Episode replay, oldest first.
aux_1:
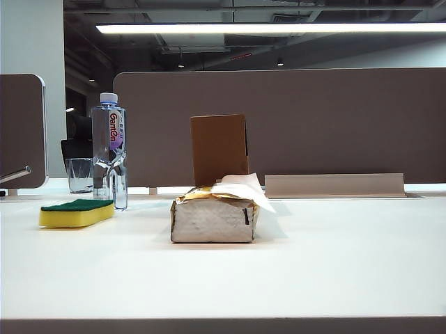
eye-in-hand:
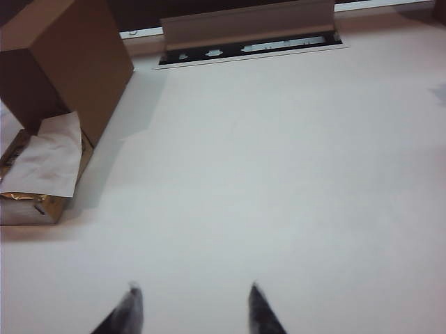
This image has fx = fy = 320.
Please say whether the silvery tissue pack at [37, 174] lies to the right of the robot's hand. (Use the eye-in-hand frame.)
No.

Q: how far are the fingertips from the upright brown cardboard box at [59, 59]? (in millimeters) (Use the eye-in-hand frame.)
448 millimetres.

